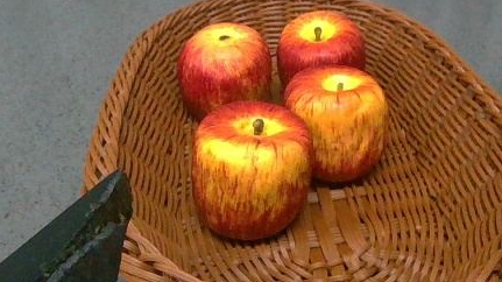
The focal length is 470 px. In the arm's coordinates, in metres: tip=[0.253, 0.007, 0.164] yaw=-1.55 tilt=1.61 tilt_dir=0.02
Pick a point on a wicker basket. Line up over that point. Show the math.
Wicker basket: pixel (401, 258)
Going straight down, the gripper lands: below the image
Error right in the image ≈ 0.061 m
Error up in the image ≈ 0.095 m
Image right, in the arm's axes = (cos(yaw), sin(yaw)) = (cos(-1.55), sin(-1.55)) = (0.021, -1.000)
Image up, in the arm's axes = (-sin(yaw), cos(yaw)) = (1.000, 0.021)
Move = error right * image right + error up * image up = 0.061 * (0.021, -1.000) + 0.095 * (1.000, 0.021) = (0.096, -0.059) m
New position = tip + move = (0.253, 0.007) + (0.096, -0.059) = (0.349, -0.052) m
Distance to move = sqrt(0.096^2 + (-0.059)^2) = 0.113 m
Lined up already (within 0.02 m)? 0.113 >= 0.02, so no
